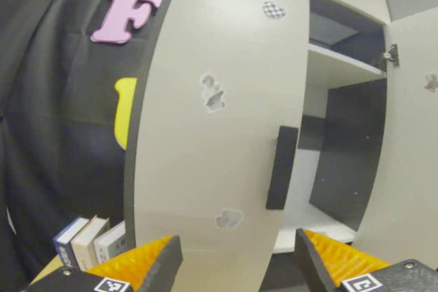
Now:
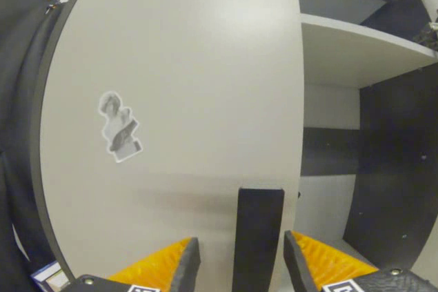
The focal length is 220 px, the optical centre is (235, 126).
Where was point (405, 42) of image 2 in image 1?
[365, 65]
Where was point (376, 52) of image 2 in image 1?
[344, 70]
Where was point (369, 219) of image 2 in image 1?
[328, 183]
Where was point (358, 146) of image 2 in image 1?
[323, 130]
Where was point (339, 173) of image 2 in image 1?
[309, 148]
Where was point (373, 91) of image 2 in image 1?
[337, 92]
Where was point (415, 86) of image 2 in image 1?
[367, 92]
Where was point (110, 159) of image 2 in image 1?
[203, 111]
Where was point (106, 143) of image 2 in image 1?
[202, 101]
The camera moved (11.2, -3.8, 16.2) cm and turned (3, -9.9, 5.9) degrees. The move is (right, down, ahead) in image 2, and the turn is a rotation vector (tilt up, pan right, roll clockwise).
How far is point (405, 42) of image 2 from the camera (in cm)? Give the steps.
Match in image 1: (365, 65)
Lens distortion: too large to triangulate
Depth by eye ≈ 20.0 cm
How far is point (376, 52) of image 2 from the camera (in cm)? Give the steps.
Match in image 1: (344, 70)
Lens distortion: too large to triangulate
Depth by eye ≈ 23.1 cm
